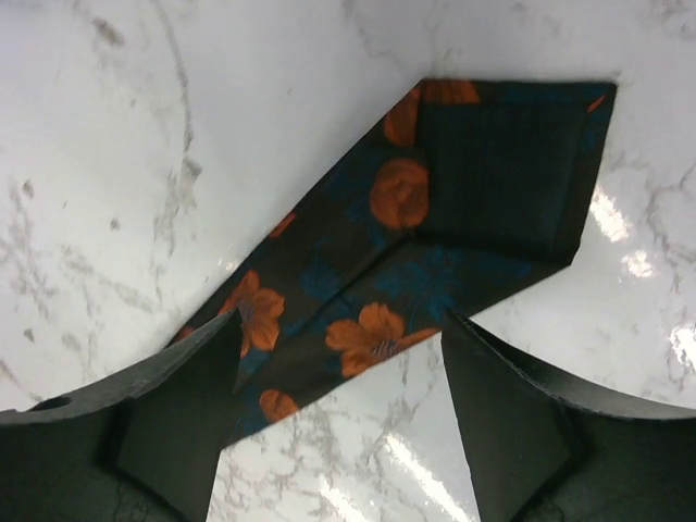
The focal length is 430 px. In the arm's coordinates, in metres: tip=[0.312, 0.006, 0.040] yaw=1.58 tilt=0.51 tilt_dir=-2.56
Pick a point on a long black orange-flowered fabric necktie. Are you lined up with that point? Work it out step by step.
Long black orange-flowered fabric necktie: pixel (455, 206)
Spot straight below the gripper: (356, 292)
Error right in the picture ~ 0.034 m
Error up in the picture ~ 0.038 m
Picture right, in the arm's axes = (cos(yaw), sin(yaw)) = (cos(1.58), sin(1.58)) = (-0.009, 1.000)
Picture up, in the arm's axes = (-sin(yaw), cos(yaw)) = (-1.000, -0.009)
Move = error right * picture right + error up * picture up = 0.034 * (-0.009, 1.000) + 0.038 * (-1.000, -0.009) = (-0.038, 0.034) m
Goal = tip + move = (0.312, 0.006) + (-0.038, 0.034) = (0.274, 0.040) m
Length of the move = sqrt((-0.038)**2 + 0.034**2) = 0.051 m
Lined up (within 0.02 m)? 0.051 >= 0.02, so no
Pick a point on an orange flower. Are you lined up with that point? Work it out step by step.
Orange flower: pixel (368, 342)
Spot straight below the gripper: (356, 292)
Error right in the picture ~ 0.005 m
Error up in the picture ~ -0.024 m
Picture right, in the arm's axes = (cos(yaw), sin(yaw)) = (cos(1.58), sin(1.58)) = (-0.009, 1.000)
Picture up, in the arm's axes = (-sin(yaw), cos(yaw)) = (-1.000, -0.009)
Move = error right * picture right + error up * picture up = 0.005 * (-0.009, 1.000) + (-0.024) * (-1.000, -0.009) = (0.024, 0.005) m
Goal = tip + move = (0.312, 0.006) + (0.024, 0.005) = (0.336, 0.011) m
Length of the move = sqrt(0.024**2 + 0.005**2) = 0.025 m
Lined up (within 0.02 m)? 0.025 >= 0.02, so no
